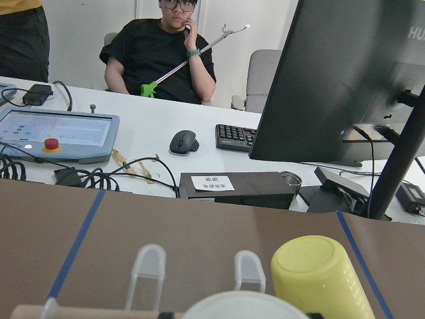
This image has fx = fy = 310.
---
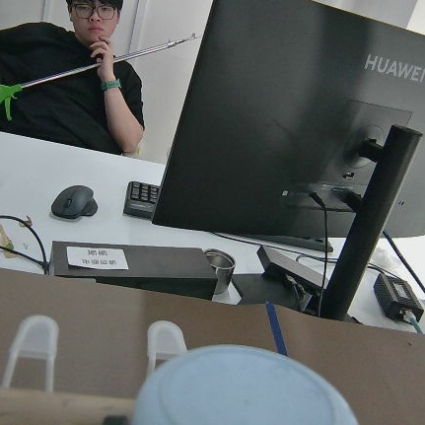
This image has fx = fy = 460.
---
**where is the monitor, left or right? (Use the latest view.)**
Right.

